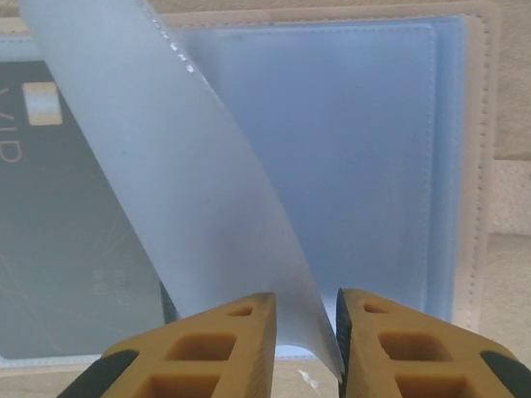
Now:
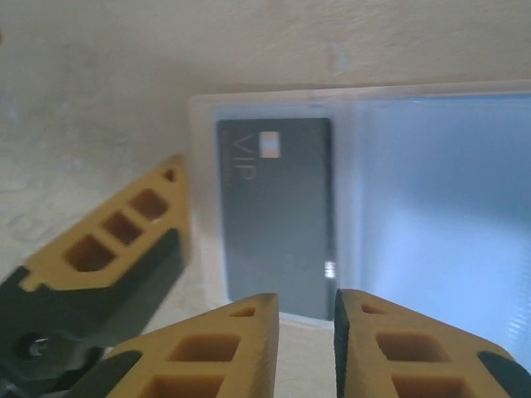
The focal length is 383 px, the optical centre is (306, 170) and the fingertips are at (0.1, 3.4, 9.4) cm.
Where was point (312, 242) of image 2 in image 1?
[128, 248]
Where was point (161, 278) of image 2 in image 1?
out of view
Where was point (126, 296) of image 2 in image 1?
out of view
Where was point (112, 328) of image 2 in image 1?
out of view
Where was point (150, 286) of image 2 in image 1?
out of view
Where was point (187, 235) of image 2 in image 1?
out of view
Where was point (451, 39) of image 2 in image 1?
out of view
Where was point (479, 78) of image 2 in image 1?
[343, 2]
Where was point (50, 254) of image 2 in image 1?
out of view
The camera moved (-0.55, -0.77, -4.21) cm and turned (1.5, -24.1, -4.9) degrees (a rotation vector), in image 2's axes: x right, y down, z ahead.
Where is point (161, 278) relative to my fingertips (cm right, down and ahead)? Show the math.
Same point in image 1: out of view, so can't triangulate
Depth by eye ≈ 11.7 cm
Right of the camera = (x − centre x) × depth / focal length = (161 − 306) × 11.7 / 383 = -4.4 cm
Down from the camera = (y − centre y) × depth / focal length = (278 − 170) × 11.7 / 383 = 3.3 cm
From the fingertips = (right, down, depth) − fingertips = (-4.4, 3.3, 11.7) − (0.1, 3.4, 9.4) = (-4.5, -0.1, 2.3) cm
Between the fingers? no
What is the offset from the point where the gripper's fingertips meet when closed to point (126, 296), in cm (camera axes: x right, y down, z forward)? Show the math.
Same point in image 1: out of view, so can't triangulate
Depth by eye ≈ 9.9 cm
Right of the camera = (x − centre x) × depth / focal length = (126 − 306) × 9.9 / 383 = -4.7 cm
Down from the camera = (y − centre y) × depth / focal length = (296 − 170) × 9.9 / 383 = 3.3 cm
From the fingertips = (right, down, depth) − fingertips = (-4.7, 3.3, 9.9) − (0.1, 3.4, 9.4) = (-4.8, -0.1, 0.5) cm
Between the fingers? maybe
